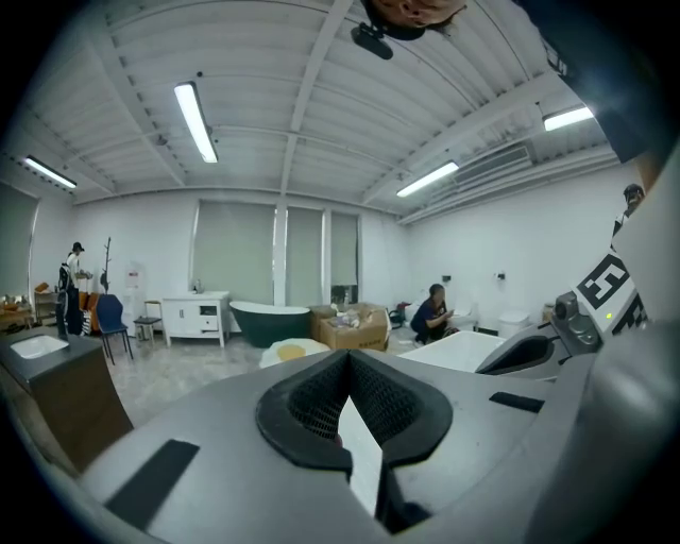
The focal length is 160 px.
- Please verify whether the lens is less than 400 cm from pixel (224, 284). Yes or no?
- Yes
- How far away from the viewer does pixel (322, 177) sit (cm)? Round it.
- 255 cm
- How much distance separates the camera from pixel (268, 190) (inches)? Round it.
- 105 in
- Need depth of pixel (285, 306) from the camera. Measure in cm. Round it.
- 283 cm
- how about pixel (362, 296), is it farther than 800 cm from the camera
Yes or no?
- No
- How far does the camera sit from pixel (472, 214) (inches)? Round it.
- 98 in
